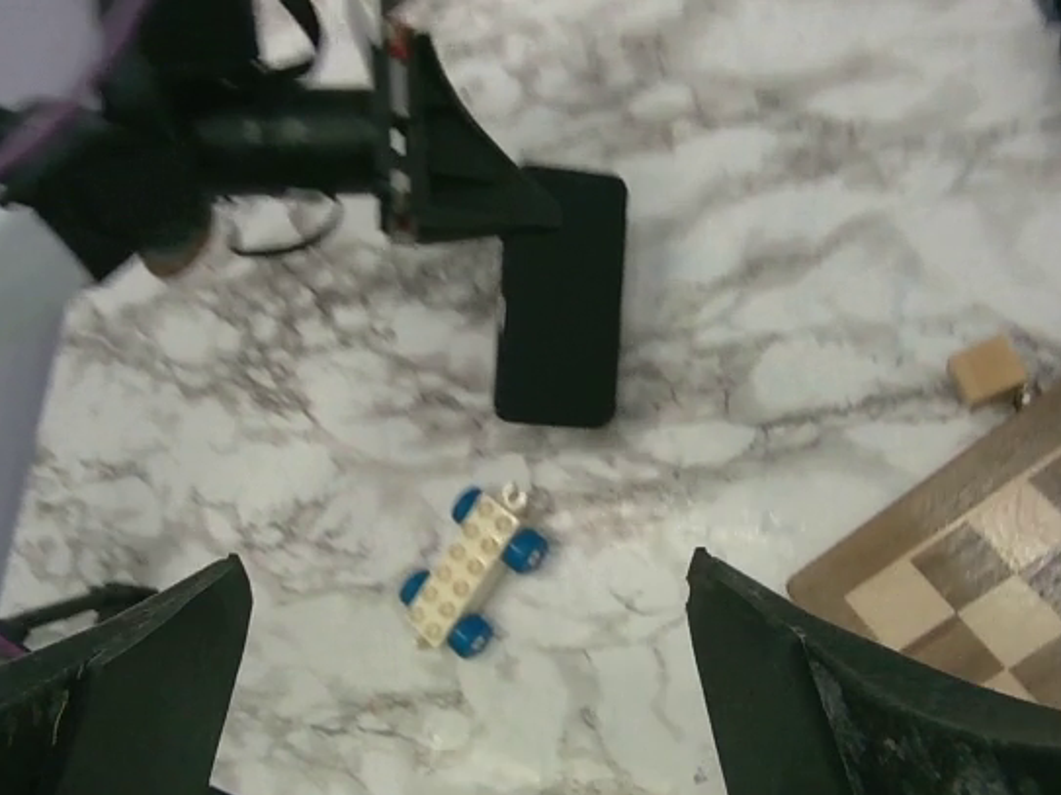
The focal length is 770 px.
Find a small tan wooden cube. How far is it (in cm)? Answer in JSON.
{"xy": [989, 372], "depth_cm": 35.6}
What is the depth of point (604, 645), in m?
0.45
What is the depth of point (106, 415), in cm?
71.4
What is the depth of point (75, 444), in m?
0.73
